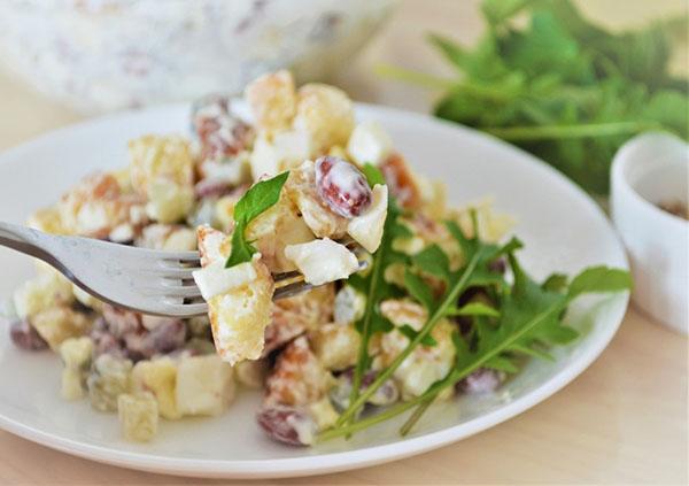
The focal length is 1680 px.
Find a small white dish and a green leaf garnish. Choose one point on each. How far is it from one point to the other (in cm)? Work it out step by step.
Small white dish: at (655, 225), depth ≈ 51.3 cm
Green leaf garnish: at (492, 325), depth ≈ 48.3 cm
Difference in the image plane ≈ 6.0 cm
Depth difference = 51.3 − 48.3 = 3.0 cm
Straight-line distance = √(difference in the image plane² + depth difference²) = √(6.0² + 3.0²) = 6.7 cm
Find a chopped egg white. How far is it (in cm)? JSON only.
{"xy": [322, 261], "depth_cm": 40.1}
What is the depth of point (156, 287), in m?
0.433
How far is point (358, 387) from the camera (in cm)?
46.3
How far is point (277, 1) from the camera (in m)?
0.570
